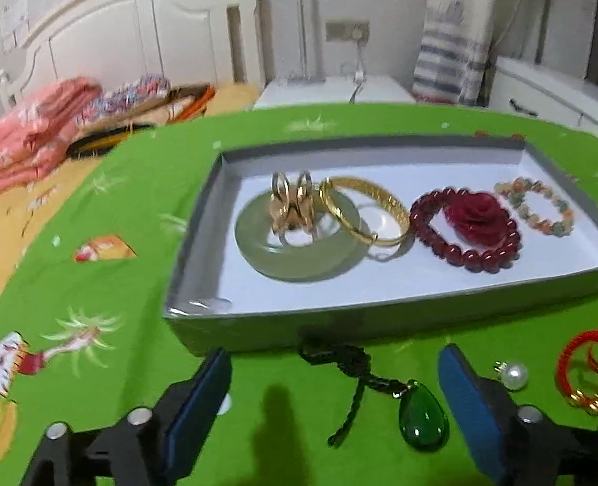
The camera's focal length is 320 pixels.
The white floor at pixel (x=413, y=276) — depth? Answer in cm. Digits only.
17.8
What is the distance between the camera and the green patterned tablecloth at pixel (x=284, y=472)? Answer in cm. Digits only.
10.8
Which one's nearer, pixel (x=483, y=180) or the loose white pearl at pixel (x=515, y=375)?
loose white pearl at pixel (x=515, y=375)
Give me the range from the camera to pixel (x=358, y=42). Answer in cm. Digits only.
114.4
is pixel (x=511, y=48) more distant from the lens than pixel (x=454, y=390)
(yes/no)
Yes.
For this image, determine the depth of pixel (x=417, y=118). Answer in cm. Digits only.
37.0
